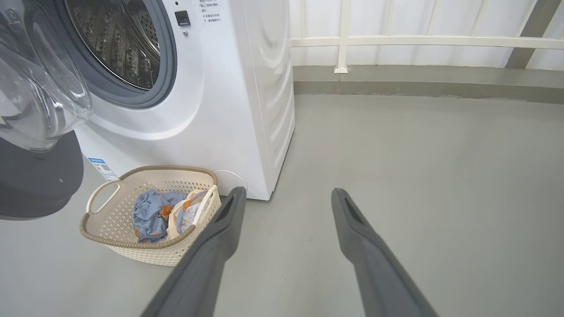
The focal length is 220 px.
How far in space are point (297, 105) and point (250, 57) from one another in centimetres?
69.1

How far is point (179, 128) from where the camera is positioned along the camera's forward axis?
49.9 cm

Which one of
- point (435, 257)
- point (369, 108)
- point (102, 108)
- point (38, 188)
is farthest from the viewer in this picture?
point (369, 108)

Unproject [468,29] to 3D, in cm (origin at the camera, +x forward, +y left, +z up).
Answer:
(89.9, -80.4, 56.0)

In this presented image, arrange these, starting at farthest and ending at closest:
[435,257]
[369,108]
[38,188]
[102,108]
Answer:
[369,108] > [102,108] > [435,257] > [38,188]

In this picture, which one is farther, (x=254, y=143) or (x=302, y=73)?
(x=302, y=73)

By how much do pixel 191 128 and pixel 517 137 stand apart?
105.0 centimetres

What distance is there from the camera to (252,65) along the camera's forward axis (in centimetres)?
40.6

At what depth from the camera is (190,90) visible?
0.438m

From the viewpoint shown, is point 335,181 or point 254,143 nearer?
point 254,143

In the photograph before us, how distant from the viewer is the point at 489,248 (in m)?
0.456

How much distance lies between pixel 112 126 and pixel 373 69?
1.153m

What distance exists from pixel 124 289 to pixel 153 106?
1.360 feet

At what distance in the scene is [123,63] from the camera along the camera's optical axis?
21.80 inches

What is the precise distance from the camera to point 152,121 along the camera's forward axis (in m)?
0.518

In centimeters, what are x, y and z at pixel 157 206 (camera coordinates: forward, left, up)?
(49.8, 28.4, -10.8)

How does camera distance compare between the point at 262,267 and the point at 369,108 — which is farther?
the point at 369,108

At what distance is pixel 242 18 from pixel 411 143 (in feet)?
2.240

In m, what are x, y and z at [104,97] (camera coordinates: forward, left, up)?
(0.501, 0.417, 0.146)

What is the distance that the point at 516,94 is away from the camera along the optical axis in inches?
35.01

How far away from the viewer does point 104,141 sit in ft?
1.905

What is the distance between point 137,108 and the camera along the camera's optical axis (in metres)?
0.508

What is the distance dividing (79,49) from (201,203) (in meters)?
0.453
